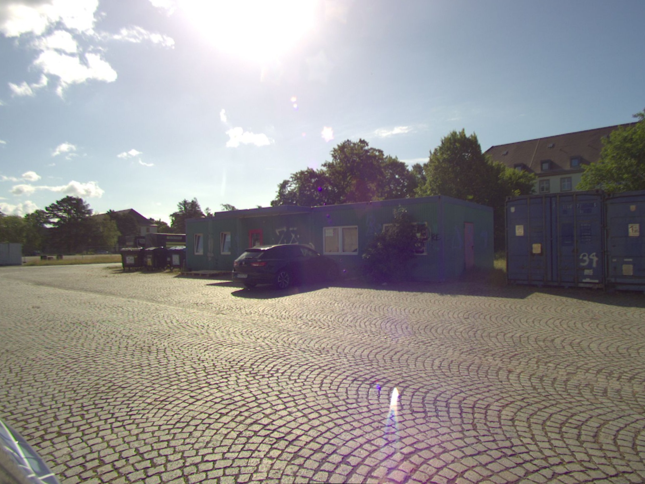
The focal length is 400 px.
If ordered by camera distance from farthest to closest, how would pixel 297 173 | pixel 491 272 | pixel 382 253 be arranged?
pixel 297 173
pixel 491 272
pixel 382 253

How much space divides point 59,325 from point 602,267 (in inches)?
499

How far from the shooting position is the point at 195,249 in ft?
76.7

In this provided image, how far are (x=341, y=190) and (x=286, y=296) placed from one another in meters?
35.9

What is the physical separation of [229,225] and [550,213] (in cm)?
1500

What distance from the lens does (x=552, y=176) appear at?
61.4 m

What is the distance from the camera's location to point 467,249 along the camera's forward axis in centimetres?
1566

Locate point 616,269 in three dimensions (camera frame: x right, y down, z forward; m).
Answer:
(7.66, 0.70, 10.28)

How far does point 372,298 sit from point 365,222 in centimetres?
609

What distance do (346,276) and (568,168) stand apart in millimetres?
57391

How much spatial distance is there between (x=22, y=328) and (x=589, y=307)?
1076 centimetres

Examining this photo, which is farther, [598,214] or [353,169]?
[353,169]

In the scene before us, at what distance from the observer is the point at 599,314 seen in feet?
23.7

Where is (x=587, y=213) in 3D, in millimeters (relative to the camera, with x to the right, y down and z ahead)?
(7212, -764, 10756)

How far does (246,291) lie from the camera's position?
1284 centimetres

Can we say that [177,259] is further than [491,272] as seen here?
Yes

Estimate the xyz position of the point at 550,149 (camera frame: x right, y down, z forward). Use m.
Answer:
(38.00, -15.05, 66.15)

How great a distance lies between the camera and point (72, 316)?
28.3ft

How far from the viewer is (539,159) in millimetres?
63157

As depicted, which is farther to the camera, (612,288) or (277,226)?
(277,226)

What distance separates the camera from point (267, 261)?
504 inches

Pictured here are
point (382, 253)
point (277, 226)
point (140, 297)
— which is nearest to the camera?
point (140, 297)

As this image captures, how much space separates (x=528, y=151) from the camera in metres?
68.6
